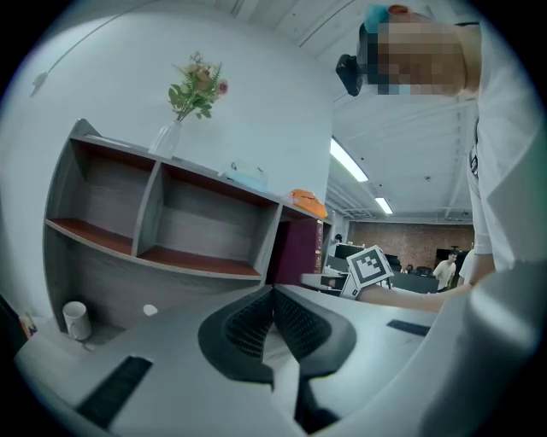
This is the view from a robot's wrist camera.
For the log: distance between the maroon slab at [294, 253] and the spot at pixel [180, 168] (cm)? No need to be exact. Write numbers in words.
Thirty-five centimetres

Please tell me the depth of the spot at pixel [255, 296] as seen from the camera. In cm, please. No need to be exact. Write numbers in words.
Nine centimetres

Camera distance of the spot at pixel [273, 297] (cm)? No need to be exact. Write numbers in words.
Ten centimetres

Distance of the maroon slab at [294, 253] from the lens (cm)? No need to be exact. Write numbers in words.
Thirty-five centimetres

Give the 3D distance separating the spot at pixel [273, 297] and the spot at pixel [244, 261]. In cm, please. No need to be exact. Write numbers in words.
Thirty-six centimetres

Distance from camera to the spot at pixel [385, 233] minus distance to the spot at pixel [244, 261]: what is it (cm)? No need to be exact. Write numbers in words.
Three hundred five centimetres

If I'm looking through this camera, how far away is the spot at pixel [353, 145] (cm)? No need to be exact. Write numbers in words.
One hundred eighty centimetres

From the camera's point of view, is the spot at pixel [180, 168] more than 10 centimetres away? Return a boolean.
True

